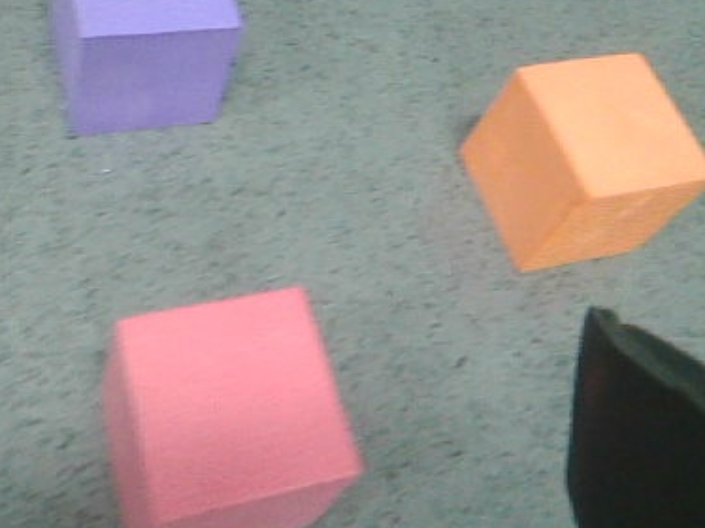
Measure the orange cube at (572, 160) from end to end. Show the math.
Real size ≈ 8.2 cm
Edge pixels: (490, 213), (670, 99)
Apparent size = √((670 − 490)² + (213 − 99)²) = 213 px
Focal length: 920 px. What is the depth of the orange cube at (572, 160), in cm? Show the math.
Depth = focal length × real size ÷ apparent size = 920 × 8.2 ÷ 213 = 35.4 cm
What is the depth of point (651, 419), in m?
0.093
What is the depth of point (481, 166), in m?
0.393
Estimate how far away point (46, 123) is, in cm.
37.4
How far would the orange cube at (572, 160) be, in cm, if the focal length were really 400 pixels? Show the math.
Depth = focal length × real size ÷ apparent size = 400 × 8.2 ÷ 213 = 15.4 cm
